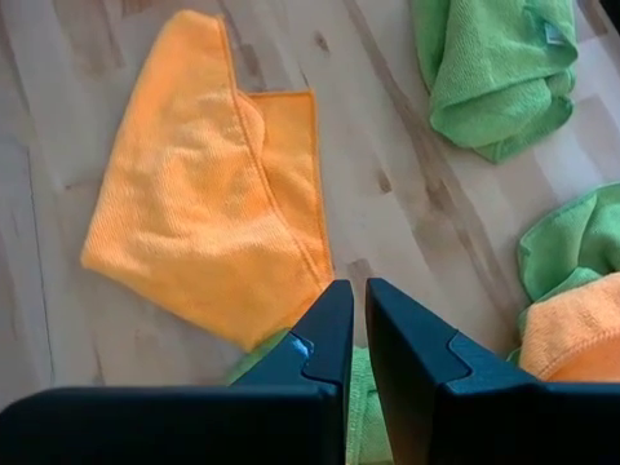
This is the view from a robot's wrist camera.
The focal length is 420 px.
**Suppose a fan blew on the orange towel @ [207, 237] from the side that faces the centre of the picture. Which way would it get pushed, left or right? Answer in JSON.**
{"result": "left"}

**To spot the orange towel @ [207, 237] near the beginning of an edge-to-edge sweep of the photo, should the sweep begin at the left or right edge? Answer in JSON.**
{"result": "left"}

